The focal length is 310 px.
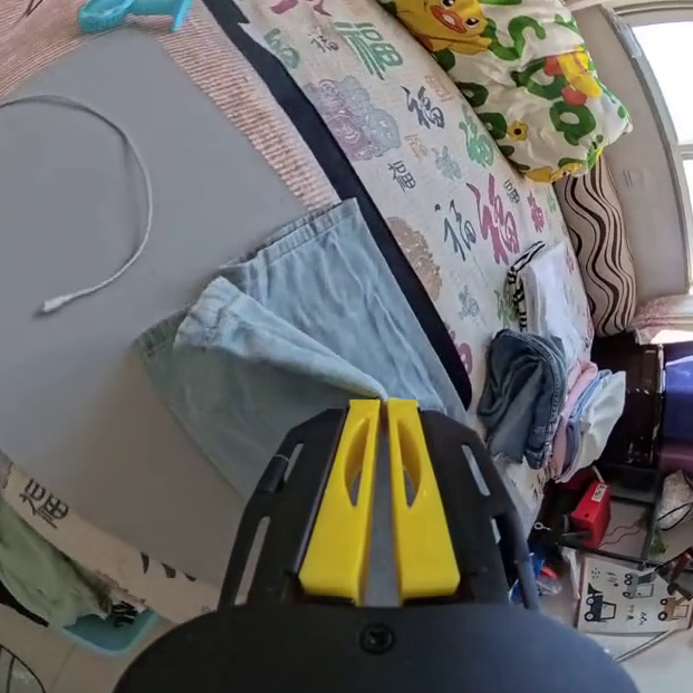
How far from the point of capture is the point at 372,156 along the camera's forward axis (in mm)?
506

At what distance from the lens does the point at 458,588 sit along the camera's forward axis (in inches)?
2.02

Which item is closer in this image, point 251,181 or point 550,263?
point 251,181

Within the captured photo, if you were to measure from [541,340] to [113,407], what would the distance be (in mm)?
737

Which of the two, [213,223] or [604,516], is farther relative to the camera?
[604,516]

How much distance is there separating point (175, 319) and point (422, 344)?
38.2 centimetres

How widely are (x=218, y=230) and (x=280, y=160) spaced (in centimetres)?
14.5

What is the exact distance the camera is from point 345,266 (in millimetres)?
453

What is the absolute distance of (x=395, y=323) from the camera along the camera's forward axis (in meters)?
0.50

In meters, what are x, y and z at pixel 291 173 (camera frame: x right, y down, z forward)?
(-0.083, -0.249, 0.418)

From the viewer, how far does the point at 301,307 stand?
0.41 metres

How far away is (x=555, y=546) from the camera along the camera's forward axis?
117.9cm

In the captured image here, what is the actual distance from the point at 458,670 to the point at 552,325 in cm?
90.1

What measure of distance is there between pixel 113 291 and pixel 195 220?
0.410ft

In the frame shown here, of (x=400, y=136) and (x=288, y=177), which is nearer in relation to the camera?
(x=288, y=177)

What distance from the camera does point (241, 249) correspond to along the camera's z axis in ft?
1.23

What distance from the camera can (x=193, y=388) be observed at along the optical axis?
31.7 centimetres

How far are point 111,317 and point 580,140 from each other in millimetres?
1214

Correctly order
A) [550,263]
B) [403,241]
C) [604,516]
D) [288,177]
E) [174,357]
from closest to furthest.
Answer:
[174,357] → [288,177] → [403,241] → [550,263] → [604,516]

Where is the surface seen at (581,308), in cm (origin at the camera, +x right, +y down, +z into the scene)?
(103.8, -20.6, 114.9)

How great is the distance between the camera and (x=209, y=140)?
1.153ft

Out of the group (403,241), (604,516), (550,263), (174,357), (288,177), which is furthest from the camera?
(604,516)

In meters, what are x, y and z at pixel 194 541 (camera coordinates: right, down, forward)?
(-0.192, 0.226, 0.309)
